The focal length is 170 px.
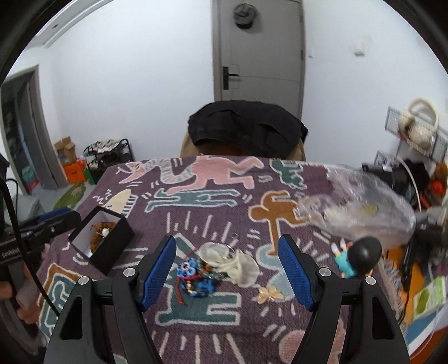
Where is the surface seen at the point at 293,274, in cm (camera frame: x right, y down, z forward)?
(3.8, 4.6, 8.4)

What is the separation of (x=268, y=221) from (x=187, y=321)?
0.249 meters

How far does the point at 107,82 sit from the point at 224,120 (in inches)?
65.95

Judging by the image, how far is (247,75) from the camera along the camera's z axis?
1.330 m

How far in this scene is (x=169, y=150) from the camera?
1.818m

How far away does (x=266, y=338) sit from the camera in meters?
0.170

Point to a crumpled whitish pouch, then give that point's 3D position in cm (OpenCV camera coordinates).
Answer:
[241,268], at (2.3, 11.8, 25.3)

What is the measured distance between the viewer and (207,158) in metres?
0.508

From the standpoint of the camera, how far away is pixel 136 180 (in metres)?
0.495

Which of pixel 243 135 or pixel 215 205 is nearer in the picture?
pixel 215 205

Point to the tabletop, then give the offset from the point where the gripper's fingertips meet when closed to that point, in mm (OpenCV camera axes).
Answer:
[196, 330], offset (-44, 158, 54)

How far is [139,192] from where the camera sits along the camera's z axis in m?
0.445

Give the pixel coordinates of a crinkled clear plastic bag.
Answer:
[361,205]

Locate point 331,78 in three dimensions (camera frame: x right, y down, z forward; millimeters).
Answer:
(762, -829, 864)

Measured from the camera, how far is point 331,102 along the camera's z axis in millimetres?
972

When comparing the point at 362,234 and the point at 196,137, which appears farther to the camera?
the point at 196,137

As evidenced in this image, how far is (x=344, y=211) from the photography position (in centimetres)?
27.3

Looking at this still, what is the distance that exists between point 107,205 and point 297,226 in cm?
49.1

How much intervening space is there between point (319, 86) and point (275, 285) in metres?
1.498

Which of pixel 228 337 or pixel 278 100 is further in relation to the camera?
pixel 278 100

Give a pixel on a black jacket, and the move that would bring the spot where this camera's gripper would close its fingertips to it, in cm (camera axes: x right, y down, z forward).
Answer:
[247,129], offset (8.0, -29.2, 53.1)

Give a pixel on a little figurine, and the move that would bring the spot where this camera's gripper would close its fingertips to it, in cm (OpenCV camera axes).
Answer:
(356, 260), offset (19.9, 6.9, 6.7)
